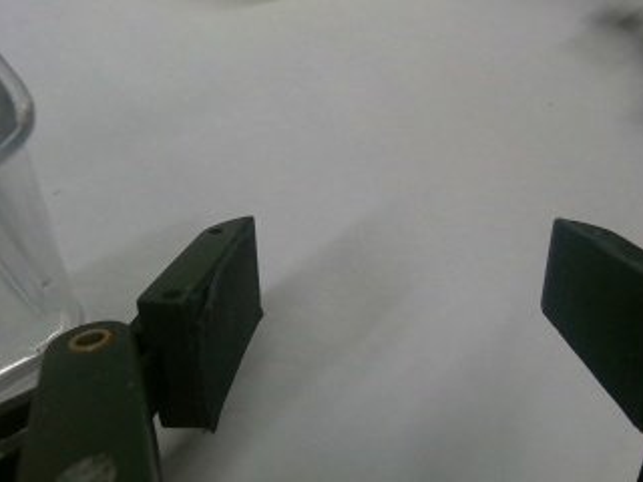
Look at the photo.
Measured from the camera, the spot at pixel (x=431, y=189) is 7 inches away.
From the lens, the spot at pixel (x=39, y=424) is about 2 inches away.
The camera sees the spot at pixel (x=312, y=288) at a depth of 5 inches.
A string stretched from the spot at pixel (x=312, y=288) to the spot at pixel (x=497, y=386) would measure 3 inches.
